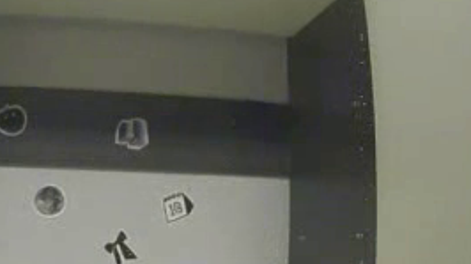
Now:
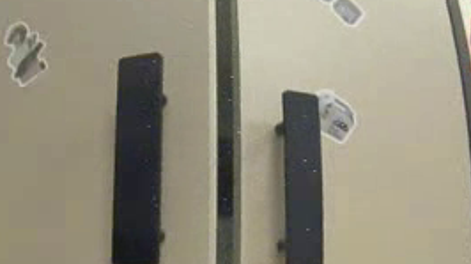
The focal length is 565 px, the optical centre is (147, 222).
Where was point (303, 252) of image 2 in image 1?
moved
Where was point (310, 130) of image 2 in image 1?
moved
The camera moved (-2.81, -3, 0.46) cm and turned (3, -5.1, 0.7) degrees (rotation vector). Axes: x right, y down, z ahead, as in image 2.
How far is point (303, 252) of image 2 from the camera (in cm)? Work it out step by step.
Match in image 1: it moved, so can't triangulate
Estimated depth ≈ 39.0 cm
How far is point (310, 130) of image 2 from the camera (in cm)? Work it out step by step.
Match in image 1: it moved, so can't triangulate
Estimated depth ≈ 40.0 cm
